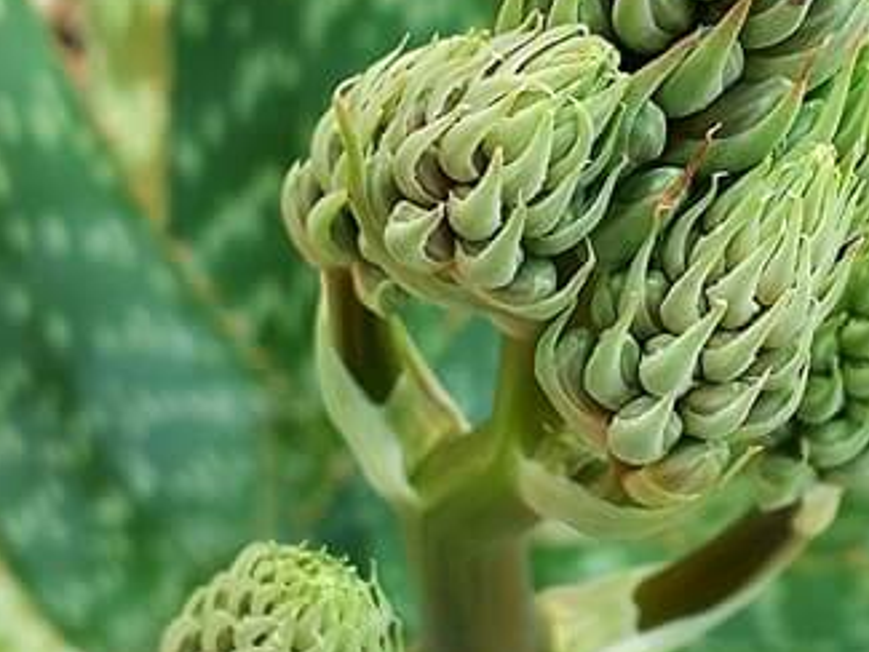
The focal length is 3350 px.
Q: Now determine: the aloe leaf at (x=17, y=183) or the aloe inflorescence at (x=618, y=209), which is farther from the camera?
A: aloe leaf
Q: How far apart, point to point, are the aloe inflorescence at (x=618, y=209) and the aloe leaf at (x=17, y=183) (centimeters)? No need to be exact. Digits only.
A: 28
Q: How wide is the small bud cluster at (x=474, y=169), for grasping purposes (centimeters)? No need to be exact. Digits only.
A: 3
